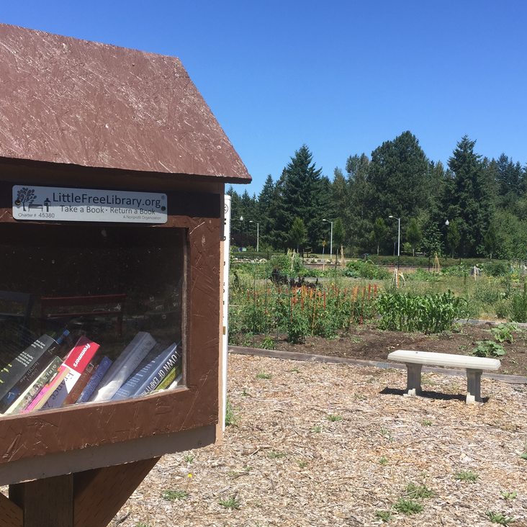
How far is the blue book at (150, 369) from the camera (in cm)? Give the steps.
Opposite edges: (111, 400), (178, 346)
True size ≈ 22.5 cm
Size in pixels = √((178 − 111)² + (400 − 346)²) = 86 px
Focal length ≈ 630 px
Distance from the camera = focal length × true size ÷ size in pixels = 630 × 22.5 ÷ 86 = 164.8 cm
